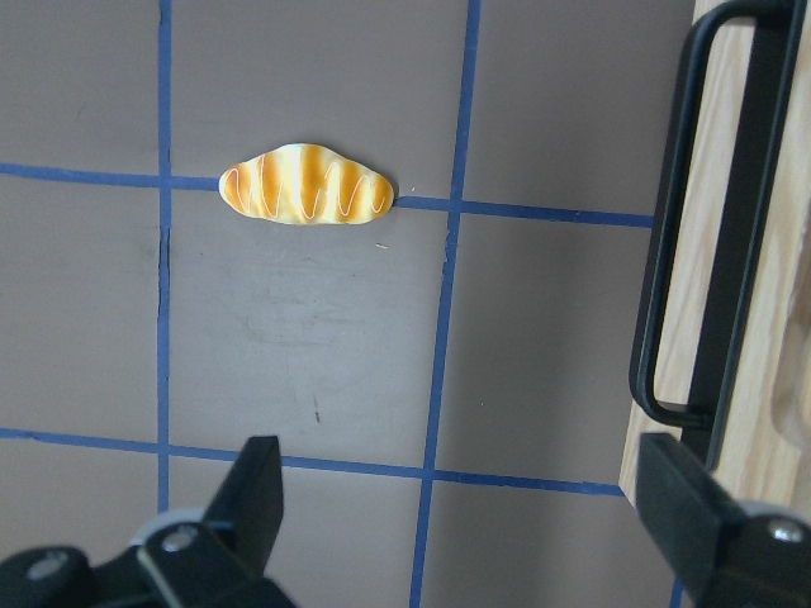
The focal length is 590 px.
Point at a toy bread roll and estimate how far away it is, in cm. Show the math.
Pixel: (307, 186)
Opposite edges: (218, 184), (392, 184)
Apparent size = 392 - 218 = 174 px
Actual size ≈ 14.0 cm
Distance from the camera = focal length * actual size / apparent size = 590 * 14.0 / 174 = 47.5 cm
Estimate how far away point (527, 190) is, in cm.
46.9
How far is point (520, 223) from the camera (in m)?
0.474
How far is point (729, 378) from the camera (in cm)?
27.2
